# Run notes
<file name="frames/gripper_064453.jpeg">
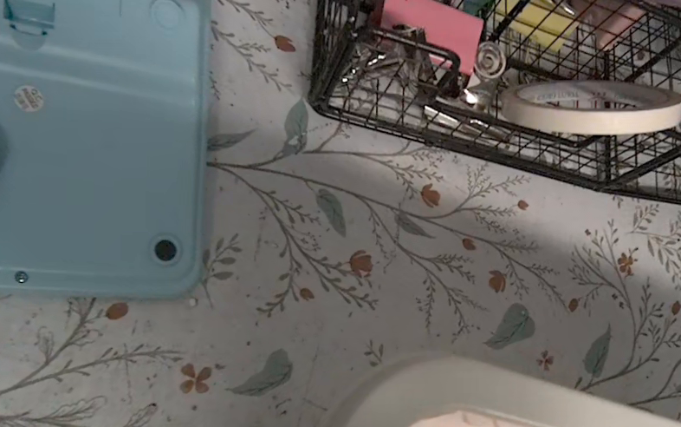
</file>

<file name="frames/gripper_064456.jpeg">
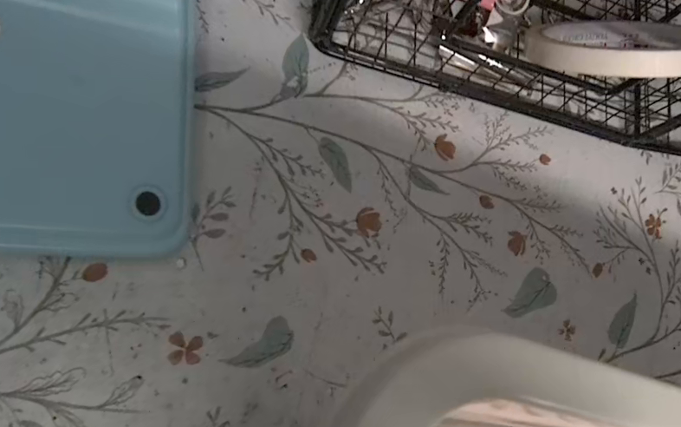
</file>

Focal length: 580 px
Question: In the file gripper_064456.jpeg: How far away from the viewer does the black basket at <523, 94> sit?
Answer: Maybe 294 millimeters.

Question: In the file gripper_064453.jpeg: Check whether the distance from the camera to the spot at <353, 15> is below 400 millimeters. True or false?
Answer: True.

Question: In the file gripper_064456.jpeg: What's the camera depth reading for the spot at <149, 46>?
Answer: That's 224 millimeters.

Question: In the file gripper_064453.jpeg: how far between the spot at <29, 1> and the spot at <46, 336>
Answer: Close to 111 millimeters.

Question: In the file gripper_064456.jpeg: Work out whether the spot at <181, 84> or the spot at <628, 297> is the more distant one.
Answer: The farther one is the spot at <628, 297>.

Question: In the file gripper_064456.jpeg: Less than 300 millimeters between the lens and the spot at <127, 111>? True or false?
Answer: True.

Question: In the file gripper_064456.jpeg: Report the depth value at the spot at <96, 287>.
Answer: The camera is 223 millimeters from the spot at <96, 287>.

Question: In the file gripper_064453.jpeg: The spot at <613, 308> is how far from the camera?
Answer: The camera is 321 millimeters from the spot at <613, 308>.

